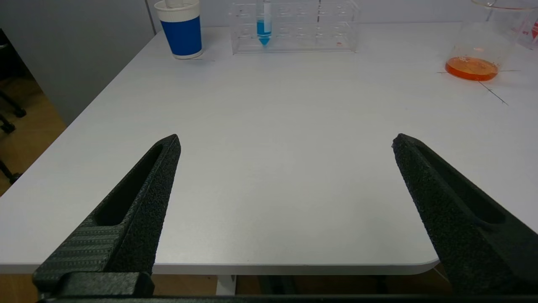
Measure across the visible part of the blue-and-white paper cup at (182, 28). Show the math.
Physical size ≈ 6.5 cm
Endpoints: (164, 30), (200, 27)
Size in the image = √((200 - 164)² + (30 - 27)²) = 36 px
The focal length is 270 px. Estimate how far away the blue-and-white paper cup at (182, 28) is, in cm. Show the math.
Distance from the camera = focal length · physical size / size in the image = 270 · 6.5 / 36 = 48.8 cm
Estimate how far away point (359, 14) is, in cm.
63.6
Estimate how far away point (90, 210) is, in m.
0.256
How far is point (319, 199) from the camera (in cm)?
25.7
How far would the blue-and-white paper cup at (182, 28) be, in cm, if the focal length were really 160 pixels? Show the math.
Distance from the camera = focal length · physical size / size in the image = 160 · 6.5 / 36 = 28.9 cm
